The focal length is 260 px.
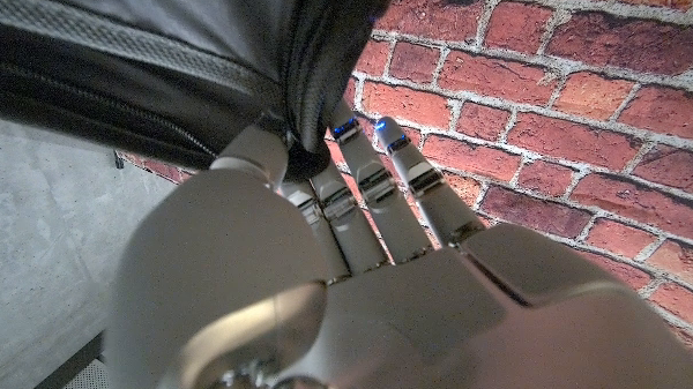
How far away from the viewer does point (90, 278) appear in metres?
0.993

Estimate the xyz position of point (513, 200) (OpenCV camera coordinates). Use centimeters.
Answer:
(33.3, 1.1, 51.9)

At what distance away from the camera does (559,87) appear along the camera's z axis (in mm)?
427

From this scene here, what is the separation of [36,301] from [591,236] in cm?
158.9

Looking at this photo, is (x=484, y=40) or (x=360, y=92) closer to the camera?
(x=484, y=40)

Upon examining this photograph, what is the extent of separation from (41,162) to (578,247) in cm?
140.8

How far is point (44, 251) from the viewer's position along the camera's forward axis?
0.833 meters

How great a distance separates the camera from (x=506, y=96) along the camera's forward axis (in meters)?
0.457

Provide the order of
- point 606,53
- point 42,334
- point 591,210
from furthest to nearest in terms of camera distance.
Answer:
1. point 42,334
2. point 591,210
3. point 606,53

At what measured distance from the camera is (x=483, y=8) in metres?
0.420

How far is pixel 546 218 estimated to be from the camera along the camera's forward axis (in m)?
0.510

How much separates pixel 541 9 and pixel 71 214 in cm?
136.8

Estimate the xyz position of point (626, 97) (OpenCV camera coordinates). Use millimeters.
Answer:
(430, -137, 406)

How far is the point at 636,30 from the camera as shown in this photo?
0.375 metres

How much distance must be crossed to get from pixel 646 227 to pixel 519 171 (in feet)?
0.708

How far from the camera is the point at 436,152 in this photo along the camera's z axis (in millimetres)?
536

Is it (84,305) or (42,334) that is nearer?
(42,334)

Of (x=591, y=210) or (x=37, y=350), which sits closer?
(x=591, y=210)

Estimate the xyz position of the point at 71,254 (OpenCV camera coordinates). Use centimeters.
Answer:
(-99.5, 20.0, 90.7)

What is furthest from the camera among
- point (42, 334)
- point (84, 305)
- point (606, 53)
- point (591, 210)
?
point (84, 305)

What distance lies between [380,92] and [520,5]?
0.795 ft

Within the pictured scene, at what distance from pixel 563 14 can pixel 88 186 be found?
4.432 feet

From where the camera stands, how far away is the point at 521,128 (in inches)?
18.38
